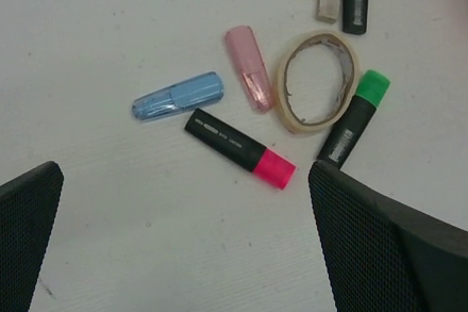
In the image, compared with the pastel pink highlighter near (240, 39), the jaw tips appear lower.
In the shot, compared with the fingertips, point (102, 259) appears lower.
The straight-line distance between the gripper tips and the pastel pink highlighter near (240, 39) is 27 cm.
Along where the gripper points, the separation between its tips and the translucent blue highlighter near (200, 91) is 19 cm.
